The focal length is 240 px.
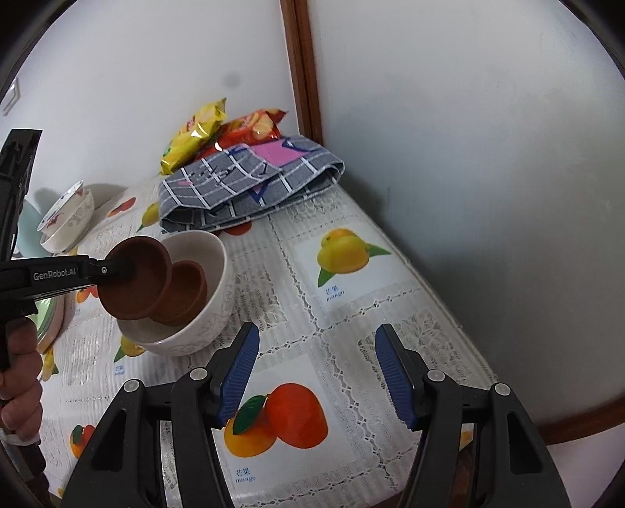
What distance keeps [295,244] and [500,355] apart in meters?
0.343

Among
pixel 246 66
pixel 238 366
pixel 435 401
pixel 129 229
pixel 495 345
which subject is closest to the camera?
pixel 435 401

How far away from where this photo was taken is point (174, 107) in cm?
41.2

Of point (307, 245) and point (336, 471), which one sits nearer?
point (336, 471)

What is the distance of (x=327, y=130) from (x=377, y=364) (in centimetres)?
56.9

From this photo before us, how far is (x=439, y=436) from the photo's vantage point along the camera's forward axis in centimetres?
4.6

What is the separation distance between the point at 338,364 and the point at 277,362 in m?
0.048

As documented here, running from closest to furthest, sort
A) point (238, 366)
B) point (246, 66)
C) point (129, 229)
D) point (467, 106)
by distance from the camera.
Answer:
point (238, 366) < point (467, 106) < point (129, 229) < point (246, 66)

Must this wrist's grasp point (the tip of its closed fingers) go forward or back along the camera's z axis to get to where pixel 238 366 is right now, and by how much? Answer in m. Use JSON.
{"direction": "back", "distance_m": 0.046}

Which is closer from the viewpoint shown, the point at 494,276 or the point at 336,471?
the point at 336,471

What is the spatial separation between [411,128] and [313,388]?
355mm

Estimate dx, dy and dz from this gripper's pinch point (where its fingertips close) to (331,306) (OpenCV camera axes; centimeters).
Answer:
(1.1, -0.3, 7.6)

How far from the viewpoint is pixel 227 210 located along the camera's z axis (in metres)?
0.286

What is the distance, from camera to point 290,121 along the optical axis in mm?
577

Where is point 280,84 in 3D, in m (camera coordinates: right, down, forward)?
(-0.096, -0.472, 0.488)

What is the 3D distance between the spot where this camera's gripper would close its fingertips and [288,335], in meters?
0.073

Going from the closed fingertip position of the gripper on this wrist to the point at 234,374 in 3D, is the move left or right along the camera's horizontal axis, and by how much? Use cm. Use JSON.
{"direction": "left", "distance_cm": 3.1}

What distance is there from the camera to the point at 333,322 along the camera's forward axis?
0.196 m

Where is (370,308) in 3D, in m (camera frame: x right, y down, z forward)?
(0.045, 0.035, 0.200)

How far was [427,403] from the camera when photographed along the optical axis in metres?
0.064

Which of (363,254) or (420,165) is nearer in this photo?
(363,254)

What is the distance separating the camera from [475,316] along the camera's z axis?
0.314 m

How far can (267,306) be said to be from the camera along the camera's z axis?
21.6 cm

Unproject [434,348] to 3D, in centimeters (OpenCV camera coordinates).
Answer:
(9.6, 6.7, 17.4)

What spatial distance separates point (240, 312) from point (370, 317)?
119 mm

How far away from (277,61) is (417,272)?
59.6cm

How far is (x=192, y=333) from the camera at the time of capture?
14.9 cm
